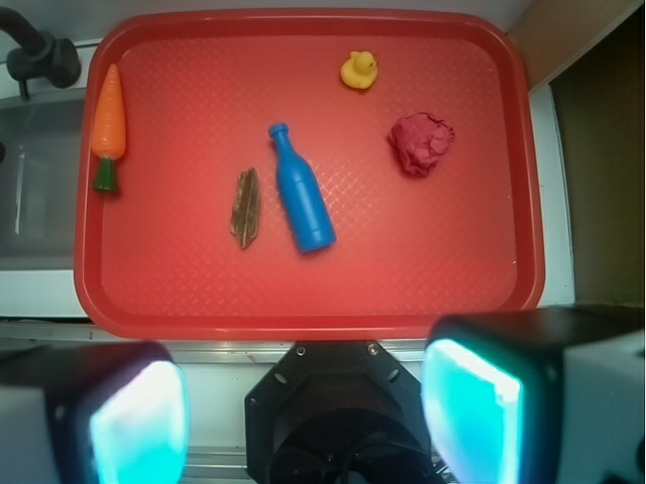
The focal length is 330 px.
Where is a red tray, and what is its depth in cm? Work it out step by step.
Location: (303, 303)
Edge pixels: (80, 174), (536, 174)
Size in the image = 536 - 80 = 456 px
Physical size ~ 41.8 cm
Distance from the camera = focal length * physical size / size in the image = 330 * 41.8 / 456 = 30.2 cm
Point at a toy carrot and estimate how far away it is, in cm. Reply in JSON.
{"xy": [109, 126], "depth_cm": 29.2}
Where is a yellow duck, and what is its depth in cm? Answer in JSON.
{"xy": [357, 71], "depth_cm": 30.5}
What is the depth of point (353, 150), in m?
0.309
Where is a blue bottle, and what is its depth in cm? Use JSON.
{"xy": [300, 190], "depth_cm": 28.5}
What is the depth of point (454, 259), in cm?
30.0
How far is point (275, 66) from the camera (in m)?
0.317
